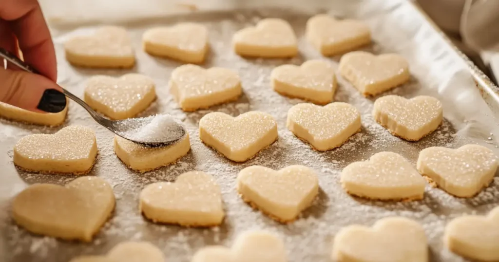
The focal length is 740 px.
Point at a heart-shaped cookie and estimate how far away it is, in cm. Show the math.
Position in the image: (65, 208)
Edge pixels: (12, 214), (113, 203)
Span in pixels = sqrt((113 - 12)**2 + (214 - 203)**2) = 102 px
True span ~ 4.7 cm
Distance from the camera = focal length * true span / span in pixels = 740 * 4.7 / 102 = 34.1 cm
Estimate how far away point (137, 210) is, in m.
0.350
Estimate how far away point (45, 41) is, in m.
0.380
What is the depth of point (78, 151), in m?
0.373
